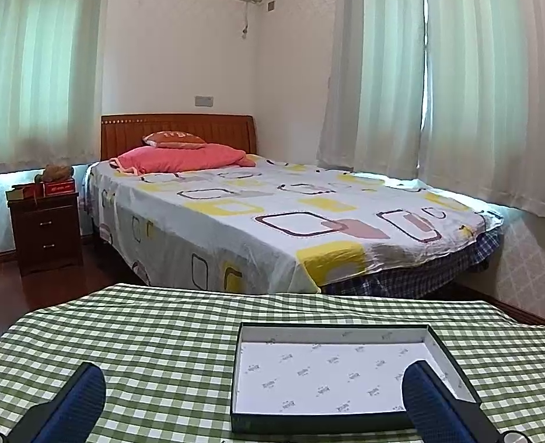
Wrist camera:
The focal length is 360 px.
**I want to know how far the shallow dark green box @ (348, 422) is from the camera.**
About 36 centimetres.

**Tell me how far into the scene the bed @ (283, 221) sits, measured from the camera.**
About 105 centimetres.

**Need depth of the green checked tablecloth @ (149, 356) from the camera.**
About 50 centimetres.

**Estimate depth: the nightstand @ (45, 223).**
About 189 centimetres.

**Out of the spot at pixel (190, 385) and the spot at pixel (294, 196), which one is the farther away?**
The spot at pixel (294, 196).

